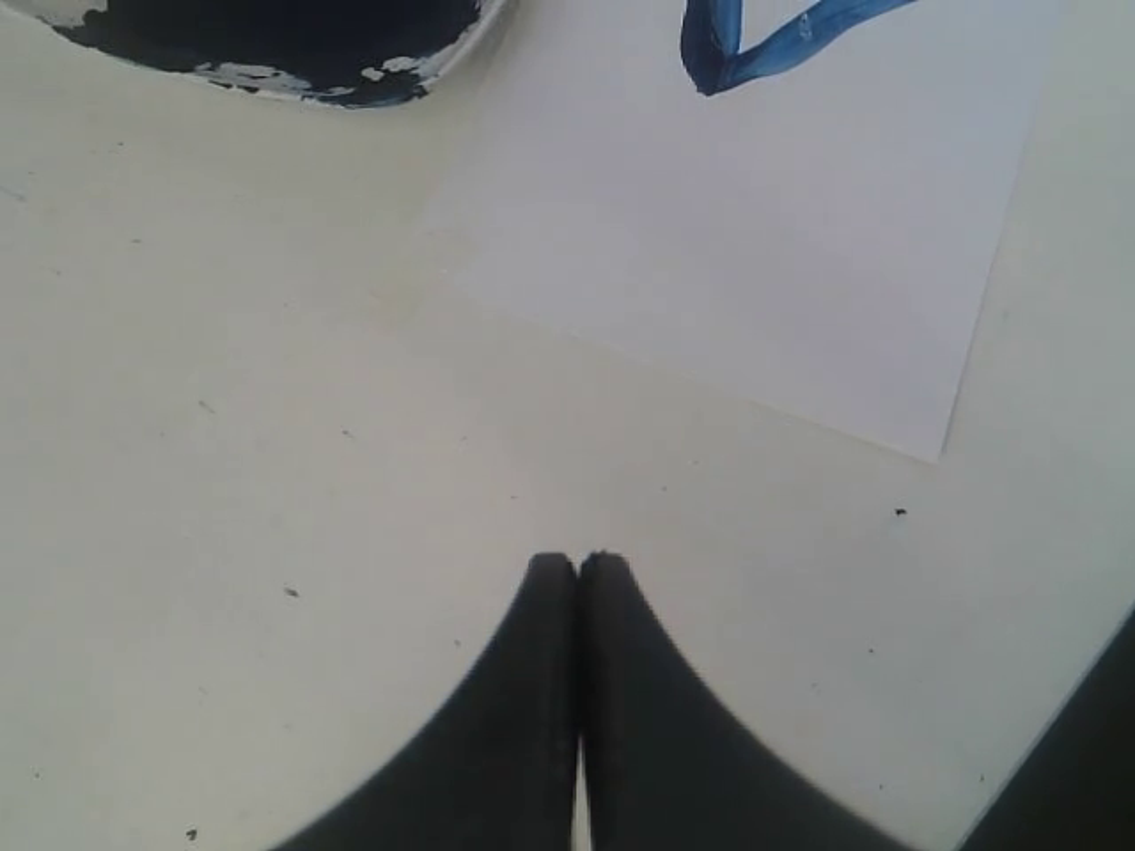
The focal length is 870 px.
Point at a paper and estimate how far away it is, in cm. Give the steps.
Pixel: (767, 220)
Edge pixels: (487, 92), (999, 231)
Apparent size = √((999 − 487)² + (231 − 92)²) = 531 px
Real size ≈ 20.6 cm
Depth = focal length × real size ÷ apparent size = 870 × 20.6 ÷ 531 = 33.8 cm
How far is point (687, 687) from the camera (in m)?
0.084
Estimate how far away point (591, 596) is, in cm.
10.1
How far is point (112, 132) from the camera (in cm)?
36.0
